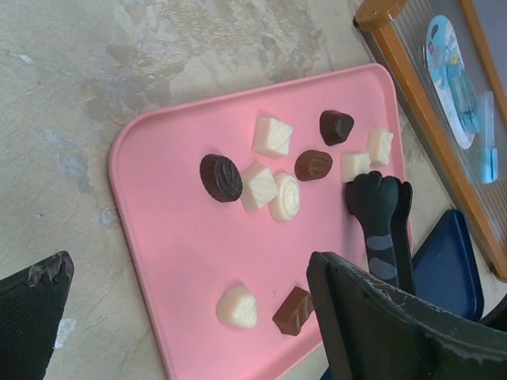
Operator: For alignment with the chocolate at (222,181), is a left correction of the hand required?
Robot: No
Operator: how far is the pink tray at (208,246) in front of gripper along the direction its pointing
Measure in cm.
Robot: About 7.7 cm
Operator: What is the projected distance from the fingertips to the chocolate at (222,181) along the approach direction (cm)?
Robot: About 10.2 cm
